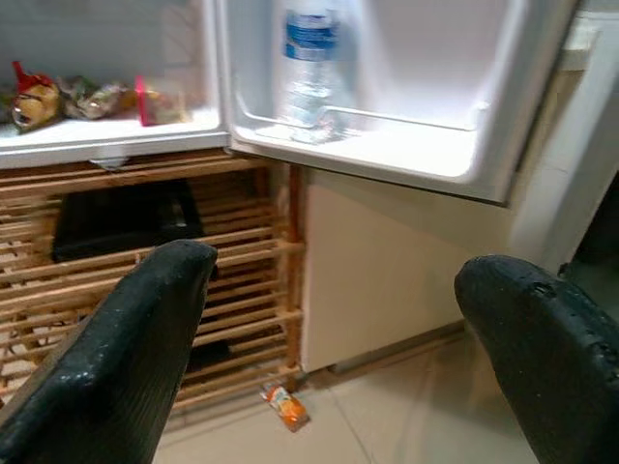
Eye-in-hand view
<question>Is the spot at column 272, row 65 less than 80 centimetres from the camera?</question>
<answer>yep</answer>
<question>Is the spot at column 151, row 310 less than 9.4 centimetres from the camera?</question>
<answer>yep</answer>
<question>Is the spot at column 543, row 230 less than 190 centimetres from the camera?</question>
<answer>yep</answer>
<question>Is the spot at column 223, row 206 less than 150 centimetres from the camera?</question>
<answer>yep</answer>
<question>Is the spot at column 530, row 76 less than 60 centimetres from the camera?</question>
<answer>yep</answer>
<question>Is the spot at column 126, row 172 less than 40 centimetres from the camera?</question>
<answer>nope</answer>
